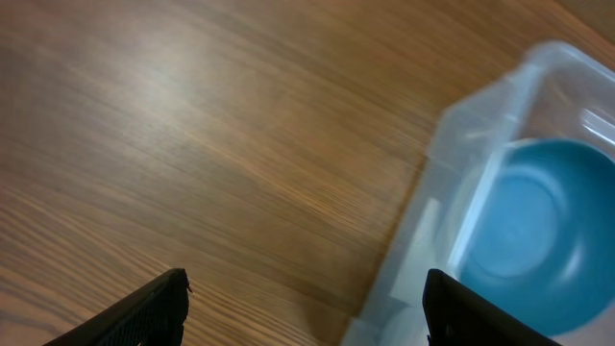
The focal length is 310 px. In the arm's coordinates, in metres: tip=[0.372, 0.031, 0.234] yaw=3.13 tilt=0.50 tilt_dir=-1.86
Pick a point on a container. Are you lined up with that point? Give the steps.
Container: pixel (550, 101)
Spot straight below the gripper: (273, 210)
Error right in the picture ≈ 0.256 m
Error up in the picture ≈ 0.110 m
Picture right, in the arm's axes = (cos(yaw), sin(yaw)) = (cos(3.13), sin(3.13)) = (-1.000, 0.012)
Picture up, in the arm's axes = (-sin(yaw), cos(yaw)) = (-0.012, -1.000)
Move = error right · picture right + error up · picture up = 0.256 · (-1.000, 0.012) + 0.110 · (-0.012, -1.000) = (-0.257, -0.107) m
Target = tip + move = (0.372, 0.031) + (-0.257, -0.107) = (0.115, -0.076) m
Distance to move = √((-0.257)² + (-0.107)²) = 0.278 m
Lined up (within 0.02 m)? 0.278 ≥ 0.02, so no
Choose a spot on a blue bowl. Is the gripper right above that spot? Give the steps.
Blue bowl: pixel (539, 268)
Spot straight below the gripper: (273, 210)
Error right in the picture ≈ 0.308 m
Error up in the picture ≈ -0.067 m
Picture right, in the arm's axes = (cos(yaw), sin(yaw)) = (cos(3.13), sin(3.13)) = (-1.000, 0.012)
Picture up, in the arm's axes = (-sin(yaw), cos(yaw)) = (-0.012, -1.000)
Move = error right · picture right + error up · picture up = 0.308 · (-1.000, 0.012) + (-0.067) · (-0.012, -1.000) = (-0.307, 0.071) m
Target = tip + move = (0.372, 0.031) + (-0.307, 0.071) = (0.065, 0.102) m
Distance to move = √((-0.307)² + 0.071²) = 0.315 m
Lined up (within 0.02 m)? 0.315 ≥ 0.02, so no
